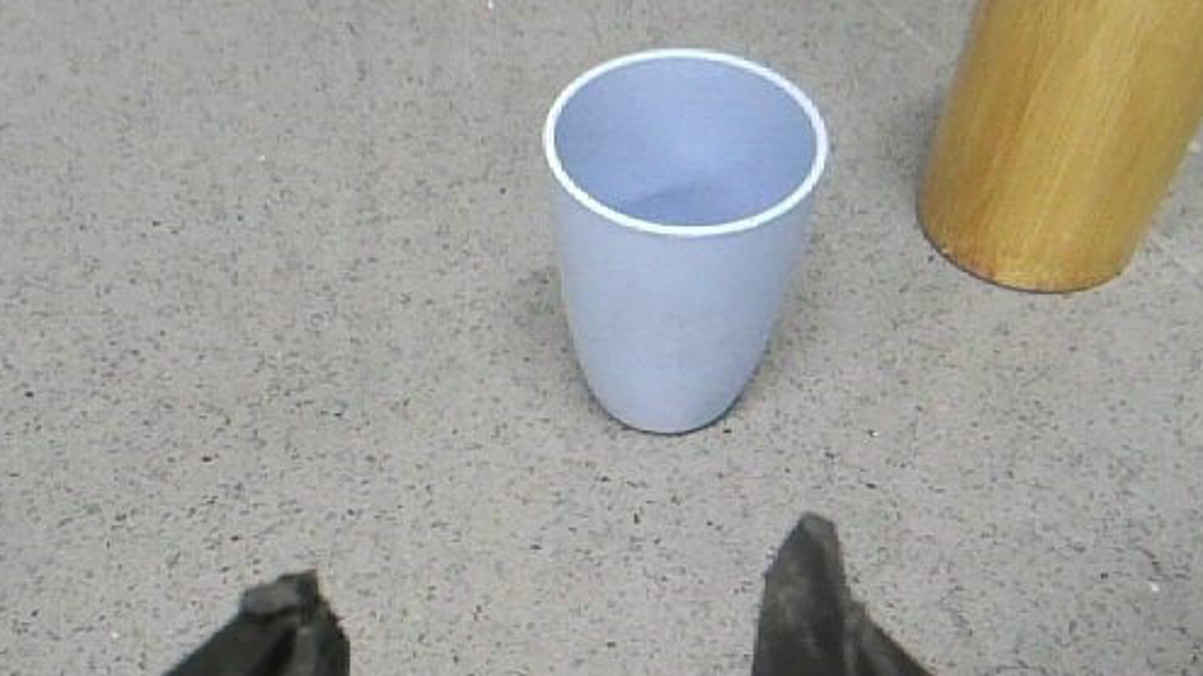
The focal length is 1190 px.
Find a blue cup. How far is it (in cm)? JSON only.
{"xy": [684, 154], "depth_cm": 37.4}
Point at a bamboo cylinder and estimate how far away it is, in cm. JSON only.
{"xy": [1099, 47], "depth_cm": 35.9}
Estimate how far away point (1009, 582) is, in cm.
35.9
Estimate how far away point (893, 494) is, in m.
0.380
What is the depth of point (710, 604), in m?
0.355
